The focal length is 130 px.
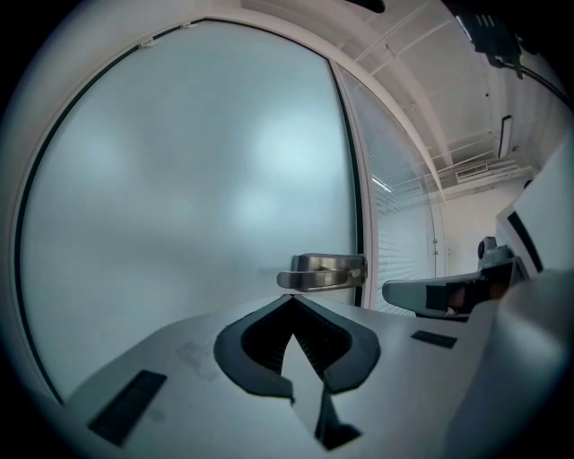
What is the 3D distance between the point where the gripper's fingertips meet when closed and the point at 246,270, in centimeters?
12.1

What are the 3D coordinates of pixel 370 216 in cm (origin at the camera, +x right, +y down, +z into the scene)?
(22.0, -3.2, 33.2)

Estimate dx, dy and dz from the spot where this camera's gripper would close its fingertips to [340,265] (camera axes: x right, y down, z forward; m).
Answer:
(0.096, 0.023, 0.149)

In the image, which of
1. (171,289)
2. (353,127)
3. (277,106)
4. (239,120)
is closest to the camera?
(171,289)

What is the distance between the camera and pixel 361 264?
0.948ft

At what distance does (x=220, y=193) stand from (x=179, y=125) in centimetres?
16.5

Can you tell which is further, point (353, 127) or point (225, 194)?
point (353, 127)

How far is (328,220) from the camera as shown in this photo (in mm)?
299

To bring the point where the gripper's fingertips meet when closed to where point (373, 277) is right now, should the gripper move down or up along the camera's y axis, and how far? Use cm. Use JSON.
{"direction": "down", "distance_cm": 7.3}

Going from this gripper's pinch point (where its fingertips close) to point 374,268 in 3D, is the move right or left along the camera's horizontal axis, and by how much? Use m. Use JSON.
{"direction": "right", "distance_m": 0.212}

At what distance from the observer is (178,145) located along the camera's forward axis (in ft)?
0.568

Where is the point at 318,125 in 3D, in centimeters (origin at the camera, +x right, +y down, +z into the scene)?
(8.8, -30.4, 34.0)

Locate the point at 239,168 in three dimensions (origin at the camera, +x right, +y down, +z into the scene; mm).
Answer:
(-87, -106, 221)

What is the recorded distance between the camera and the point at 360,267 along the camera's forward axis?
286mm

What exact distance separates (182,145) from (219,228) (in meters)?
0.163

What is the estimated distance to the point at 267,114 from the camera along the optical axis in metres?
0.265

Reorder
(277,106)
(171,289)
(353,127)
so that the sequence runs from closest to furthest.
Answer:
1. (171,289)
2. (277,106)
3. (353,127)

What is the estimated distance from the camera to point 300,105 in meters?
0.322

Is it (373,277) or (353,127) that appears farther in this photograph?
(353,127)

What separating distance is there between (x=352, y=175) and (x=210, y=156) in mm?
367

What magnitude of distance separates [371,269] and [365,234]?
91 millimetres

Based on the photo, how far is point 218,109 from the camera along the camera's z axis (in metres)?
0.211

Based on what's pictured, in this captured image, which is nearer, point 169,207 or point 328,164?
point 169,207

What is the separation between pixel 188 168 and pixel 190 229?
101 mm

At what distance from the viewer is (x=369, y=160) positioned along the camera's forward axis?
37.9cm

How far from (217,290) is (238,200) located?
5.77 inches

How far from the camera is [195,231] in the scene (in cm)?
17.7
